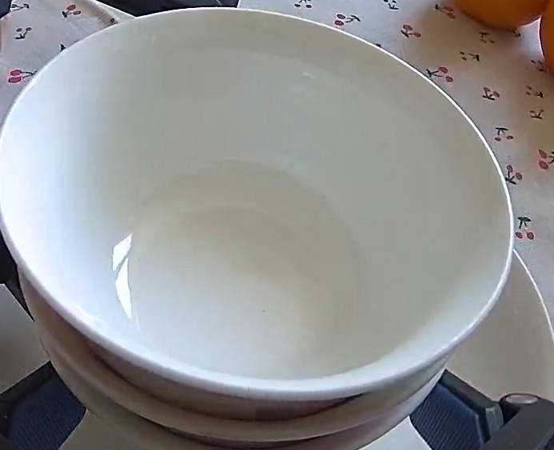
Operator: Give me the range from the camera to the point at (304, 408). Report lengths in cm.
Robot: 9 cm
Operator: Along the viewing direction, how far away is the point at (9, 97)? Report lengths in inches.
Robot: 12 in
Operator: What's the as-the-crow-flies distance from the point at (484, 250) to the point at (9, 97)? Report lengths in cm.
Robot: 27 cm
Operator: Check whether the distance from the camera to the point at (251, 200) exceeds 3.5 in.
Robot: yep
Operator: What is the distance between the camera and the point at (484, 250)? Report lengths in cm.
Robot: 11 cm
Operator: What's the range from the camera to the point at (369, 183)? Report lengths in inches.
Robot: 6 in
